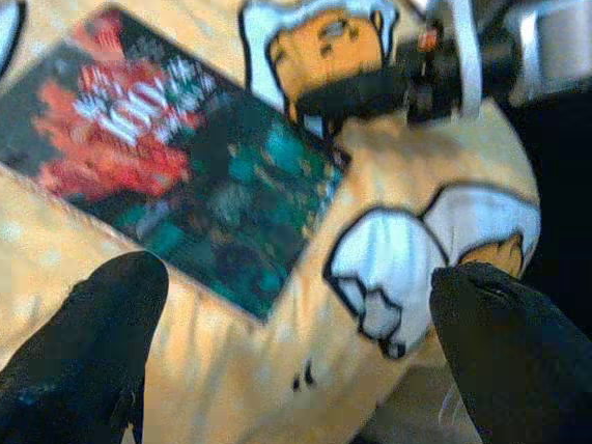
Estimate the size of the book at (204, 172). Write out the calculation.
Physical size ≈ 20.3 cm
Edges: (31, 68), (310, 237)
Size in pixels = √((310 - 31)² + (237 - 68)²) = 326 px
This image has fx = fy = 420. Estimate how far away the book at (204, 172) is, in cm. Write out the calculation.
Depth = focal length × physical size / size in pixels = 420 × 20.3 / 326 = 26.2 cm
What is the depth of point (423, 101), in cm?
27.1
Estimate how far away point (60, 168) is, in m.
0.240
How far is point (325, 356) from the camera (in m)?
0.276
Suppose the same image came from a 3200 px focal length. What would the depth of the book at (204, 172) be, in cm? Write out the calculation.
Depth = focal length × physical size / size in pixels = 3200 × 20.3 / 326 = 199.3 cm
